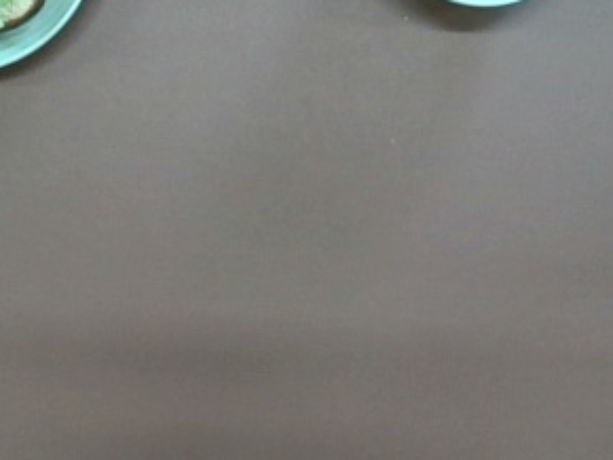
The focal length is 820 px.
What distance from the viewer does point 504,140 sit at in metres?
0.580

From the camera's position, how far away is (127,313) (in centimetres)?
58.0

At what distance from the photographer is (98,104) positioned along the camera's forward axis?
1.865 ft

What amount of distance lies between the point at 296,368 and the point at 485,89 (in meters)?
0.235

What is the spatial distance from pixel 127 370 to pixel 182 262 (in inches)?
3.48

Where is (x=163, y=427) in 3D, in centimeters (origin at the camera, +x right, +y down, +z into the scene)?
(-10.4, 14.5, 58.7)

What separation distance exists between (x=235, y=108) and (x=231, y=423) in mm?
225

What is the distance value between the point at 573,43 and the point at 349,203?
0.188 meters

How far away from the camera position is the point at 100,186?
1.879ft

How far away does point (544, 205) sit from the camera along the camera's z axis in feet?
1.916

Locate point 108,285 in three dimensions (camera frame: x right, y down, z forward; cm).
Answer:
(-14.1, 4.0, 57.8)

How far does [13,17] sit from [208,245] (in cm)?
19.7

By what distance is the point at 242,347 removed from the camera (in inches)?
22.99

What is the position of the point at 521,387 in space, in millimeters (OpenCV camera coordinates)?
(155, 115, 593)

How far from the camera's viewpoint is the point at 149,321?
22.86 inches

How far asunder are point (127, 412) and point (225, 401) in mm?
72

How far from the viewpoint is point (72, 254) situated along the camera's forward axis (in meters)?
0.575

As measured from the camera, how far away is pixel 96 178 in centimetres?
57.2
